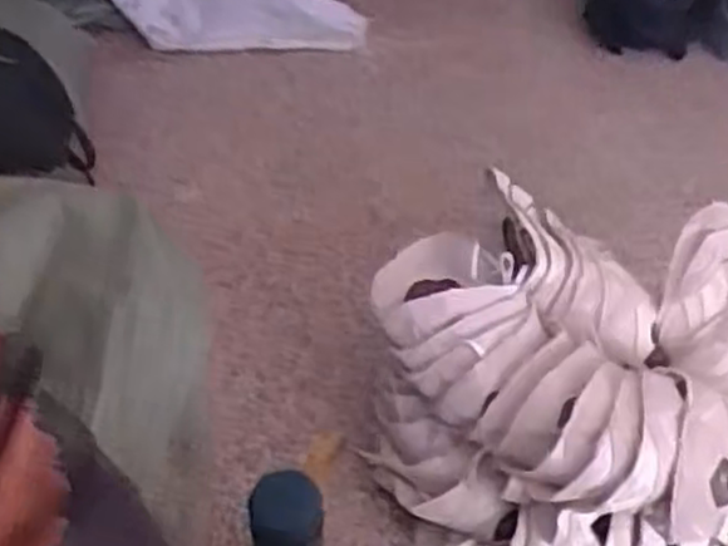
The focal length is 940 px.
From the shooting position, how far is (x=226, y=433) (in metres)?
1.091

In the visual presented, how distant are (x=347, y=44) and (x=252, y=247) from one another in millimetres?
464

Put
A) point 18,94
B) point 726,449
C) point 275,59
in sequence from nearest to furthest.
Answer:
point 726,449 → point 18,94 → point 275,59

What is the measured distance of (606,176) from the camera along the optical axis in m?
1.417

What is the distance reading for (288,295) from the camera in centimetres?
126.4

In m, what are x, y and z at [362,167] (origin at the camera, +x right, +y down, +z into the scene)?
(-0.002, -0.168, 1.487)

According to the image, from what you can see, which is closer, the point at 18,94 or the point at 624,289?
the point at 624,289

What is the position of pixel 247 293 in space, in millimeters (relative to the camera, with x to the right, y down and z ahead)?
(-157, 27, 1276)

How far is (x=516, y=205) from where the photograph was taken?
101.4cm

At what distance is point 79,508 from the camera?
0.323 m

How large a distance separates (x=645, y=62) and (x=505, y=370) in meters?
0.859

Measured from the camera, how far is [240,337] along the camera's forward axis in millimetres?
1219

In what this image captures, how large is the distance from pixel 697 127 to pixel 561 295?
69.4 centimetres

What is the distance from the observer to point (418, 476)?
0.970 m

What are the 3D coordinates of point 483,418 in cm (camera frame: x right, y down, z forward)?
(11.4, 13.8, 88.5)

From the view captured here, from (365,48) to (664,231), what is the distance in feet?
1.992

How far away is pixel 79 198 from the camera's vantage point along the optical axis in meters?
0.862

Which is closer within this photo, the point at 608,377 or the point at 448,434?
the point at 608,377

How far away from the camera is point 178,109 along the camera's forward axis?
1.593m

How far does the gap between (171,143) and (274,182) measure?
195 millimetres

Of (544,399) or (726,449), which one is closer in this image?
(726,449)

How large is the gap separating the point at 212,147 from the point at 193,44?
266 mm

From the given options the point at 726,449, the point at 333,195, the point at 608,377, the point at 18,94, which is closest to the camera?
the point at 726,449
